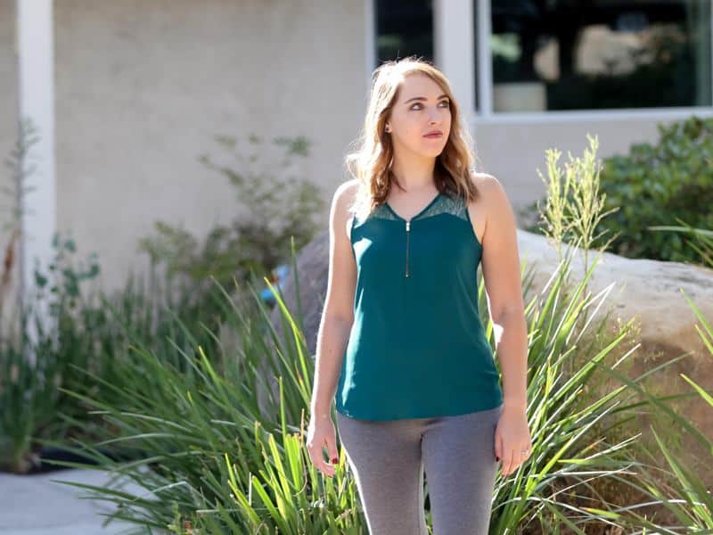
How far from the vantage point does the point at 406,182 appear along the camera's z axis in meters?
5.38

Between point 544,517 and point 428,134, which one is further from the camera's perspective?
point 544,517

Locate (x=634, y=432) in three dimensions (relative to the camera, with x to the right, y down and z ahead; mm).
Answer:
(876, 521, 7283)

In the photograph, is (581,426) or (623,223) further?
(623,223)

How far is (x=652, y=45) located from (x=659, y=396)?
9.77m

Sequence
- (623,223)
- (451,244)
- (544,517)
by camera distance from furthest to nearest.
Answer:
(623,223)
(544,517)
(451,244)

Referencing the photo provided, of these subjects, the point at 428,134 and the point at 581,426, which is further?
the point at 581,426

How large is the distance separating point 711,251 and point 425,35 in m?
7.87

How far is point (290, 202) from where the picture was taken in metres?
16.0

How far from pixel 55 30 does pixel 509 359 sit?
11.2 metres

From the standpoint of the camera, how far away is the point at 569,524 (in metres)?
5.47

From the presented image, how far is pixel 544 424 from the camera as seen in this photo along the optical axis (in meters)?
6.63

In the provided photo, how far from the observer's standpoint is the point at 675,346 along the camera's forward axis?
302 inches

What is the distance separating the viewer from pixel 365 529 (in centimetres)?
639

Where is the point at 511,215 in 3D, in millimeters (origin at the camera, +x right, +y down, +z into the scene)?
(352, -119, 5250)

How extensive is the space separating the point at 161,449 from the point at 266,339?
106 cm

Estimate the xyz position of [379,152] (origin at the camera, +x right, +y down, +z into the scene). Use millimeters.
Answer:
(53, -270, 5431)

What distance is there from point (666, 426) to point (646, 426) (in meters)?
0.30

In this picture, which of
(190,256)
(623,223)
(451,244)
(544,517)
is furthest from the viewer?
(190,256)

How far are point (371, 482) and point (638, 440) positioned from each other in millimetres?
2137

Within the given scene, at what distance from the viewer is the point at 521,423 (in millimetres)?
5099

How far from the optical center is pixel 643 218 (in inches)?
468

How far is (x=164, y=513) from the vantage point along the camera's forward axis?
25.2 feet
